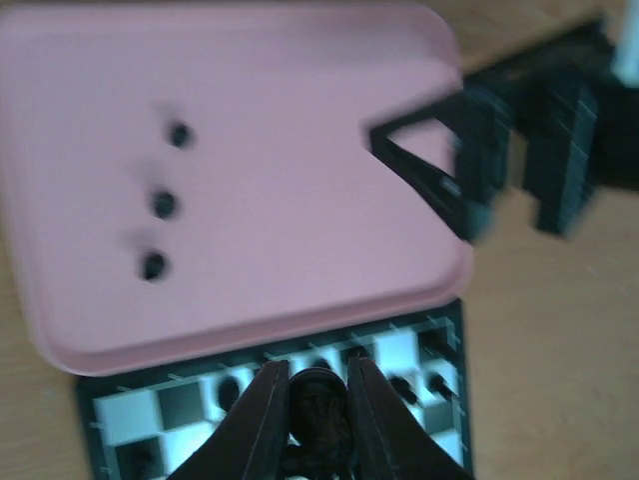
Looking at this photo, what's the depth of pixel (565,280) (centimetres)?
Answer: It's roughly 35.3 cm from the lens.
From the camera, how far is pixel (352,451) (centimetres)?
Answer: Roughly 8.4 cm from the viewpoint.
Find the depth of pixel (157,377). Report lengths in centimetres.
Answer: Its depth is about 25.2 cm.
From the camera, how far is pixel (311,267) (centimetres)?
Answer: I'd say 28.7 cm.
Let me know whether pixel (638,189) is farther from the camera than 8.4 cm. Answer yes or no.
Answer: Yes
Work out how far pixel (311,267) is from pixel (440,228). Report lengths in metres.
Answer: 0.110 m
